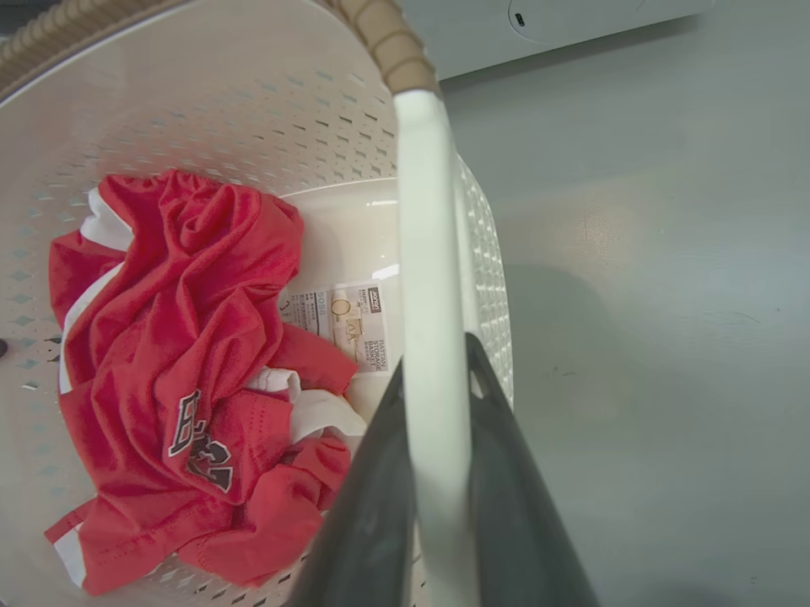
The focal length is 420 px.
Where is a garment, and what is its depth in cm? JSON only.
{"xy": [176, 264], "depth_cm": 21.1}
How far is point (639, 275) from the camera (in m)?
0.254
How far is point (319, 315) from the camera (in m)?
0.255
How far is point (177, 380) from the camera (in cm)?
20.1
